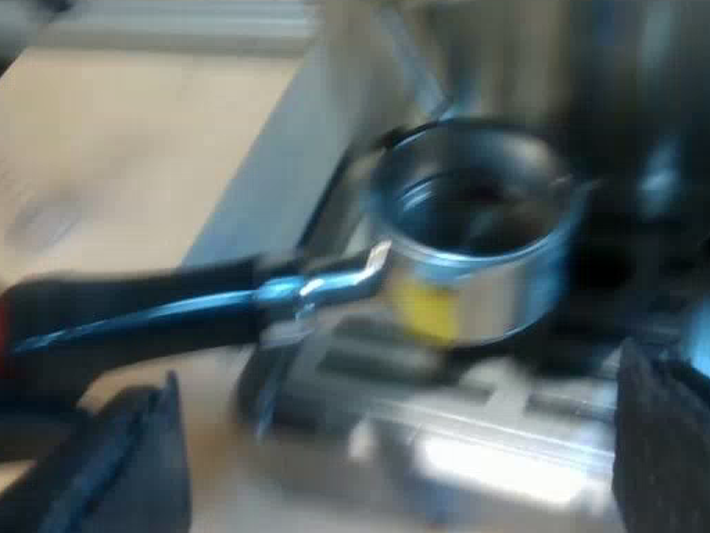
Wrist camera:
In the depth comparison of the spot at pixel (142, 7) and the espresso machine at (677, 65), the closer one is the espresso machine at (677, 65).
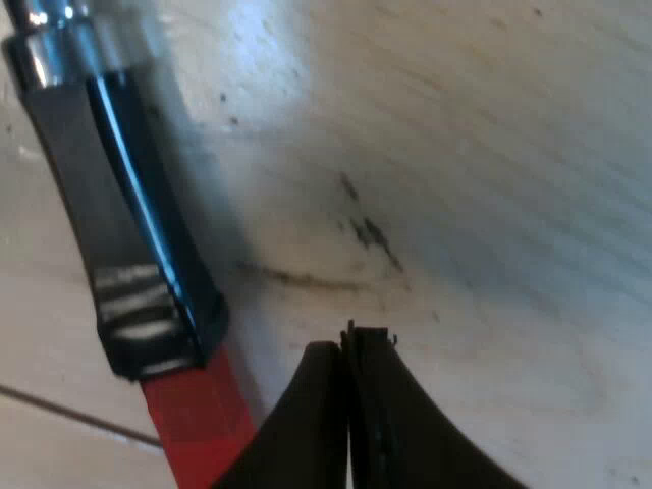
In the depth comparison of the dark handle at (132, 224) and the spot at pixel (304, 402), the closer one is the spot at pixel (304, 402).
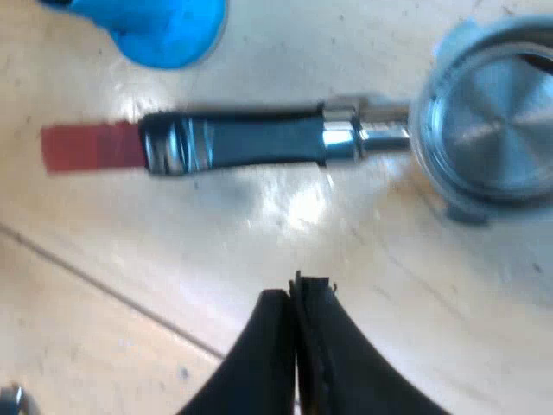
In the depth comparison of the spot at pixel (194, 386) and the spot at pixel (270, 41), the closer one is the spot at pixel (270, 41).
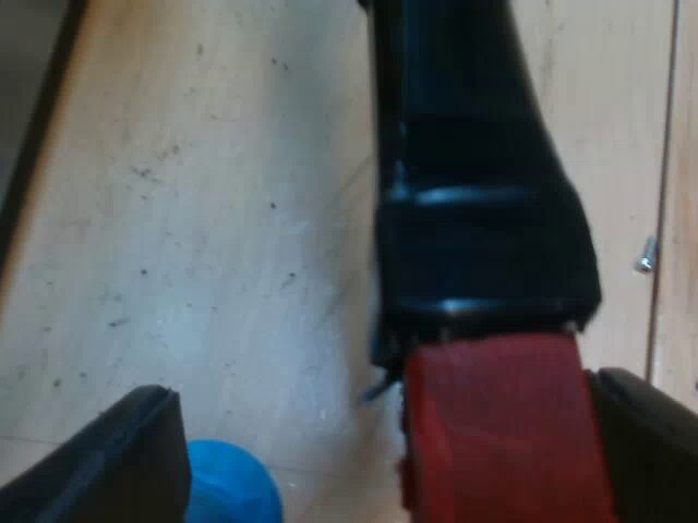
In the depth comparison of the blue tamper at (235, 485) and the small metal screw at (647, 258), the closer one is the blue tamper.
